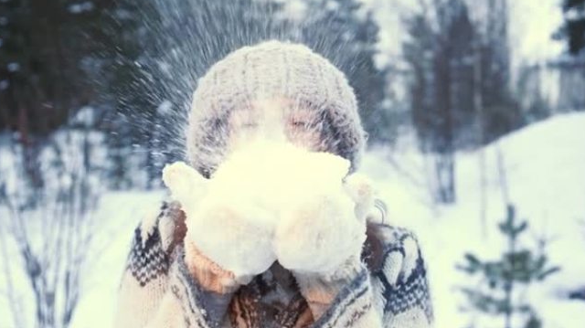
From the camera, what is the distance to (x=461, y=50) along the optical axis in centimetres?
1052

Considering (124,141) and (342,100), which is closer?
(342,100)

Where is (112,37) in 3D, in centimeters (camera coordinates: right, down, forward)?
(-95, -67, 439)

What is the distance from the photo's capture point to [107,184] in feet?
17.0

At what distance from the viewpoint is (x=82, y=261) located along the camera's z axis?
14.0ft

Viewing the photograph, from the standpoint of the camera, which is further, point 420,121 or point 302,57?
point 420,121

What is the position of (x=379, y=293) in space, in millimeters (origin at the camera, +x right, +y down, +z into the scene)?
(121, 179, 1140)

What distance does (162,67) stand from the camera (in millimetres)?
1784

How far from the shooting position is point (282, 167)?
0.91 m

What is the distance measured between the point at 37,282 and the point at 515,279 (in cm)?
247

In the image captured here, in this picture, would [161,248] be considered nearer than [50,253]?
Yes

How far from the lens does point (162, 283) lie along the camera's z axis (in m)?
1.14

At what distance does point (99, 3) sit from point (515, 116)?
29.4ft

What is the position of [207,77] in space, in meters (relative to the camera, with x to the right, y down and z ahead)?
(-0.13, -0.13, 1.24)

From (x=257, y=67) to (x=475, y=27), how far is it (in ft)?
35.0

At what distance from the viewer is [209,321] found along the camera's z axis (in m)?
0.96

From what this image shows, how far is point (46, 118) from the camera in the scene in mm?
4961

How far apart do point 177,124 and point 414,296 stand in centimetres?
54

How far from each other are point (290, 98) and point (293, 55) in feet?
0.39

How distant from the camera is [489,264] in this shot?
434 centimetres

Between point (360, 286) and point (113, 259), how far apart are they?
14.9 ft

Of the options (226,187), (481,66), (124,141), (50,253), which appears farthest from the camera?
(481,66)

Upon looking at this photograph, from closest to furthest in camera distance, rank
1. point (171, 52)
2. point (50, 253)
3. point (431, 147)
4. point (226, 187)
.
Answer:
1. point (226, 187)
2. point (171, 52)
3. point (50, 253)
4. point (431, 147)
